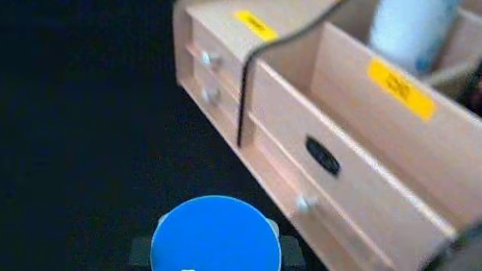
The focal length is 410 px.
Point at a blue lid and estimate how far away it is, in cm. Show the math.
Location: (216, 254)
Edges: (151, 257), (280, 257)
Size in the image = 280 - 151 = 129 px
Actual size ≈ 4.5 cm
Distance from the camera = focal length × actual size / size in the image = 410 × 4.5 / 129 = 14.3 cm
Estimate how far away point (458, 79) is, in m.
0.257
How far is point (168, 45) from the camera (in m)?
0.469
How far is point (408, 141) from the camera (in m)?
0.254
